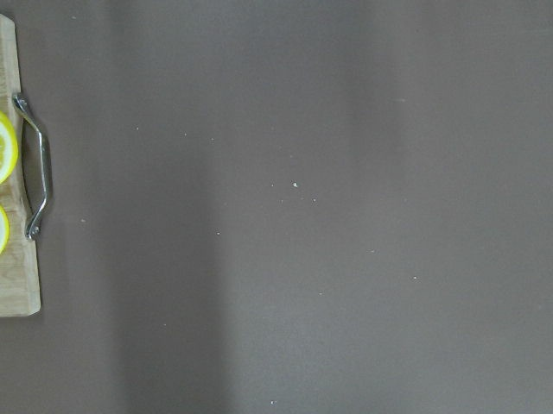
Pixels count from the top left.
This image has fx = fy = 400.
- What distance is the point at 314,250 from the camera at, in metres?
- roughly 0.326 m
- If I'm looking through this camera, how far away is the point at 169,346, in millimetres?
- roughly 333 mm
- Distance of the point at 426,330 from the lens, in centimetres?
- roughly 32.8 cm
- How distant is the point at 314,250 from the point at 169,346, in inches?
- roughly 5.7 in
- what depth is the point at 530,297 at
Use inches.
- roughly 12.8 in
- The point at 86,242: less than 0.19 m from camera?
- no
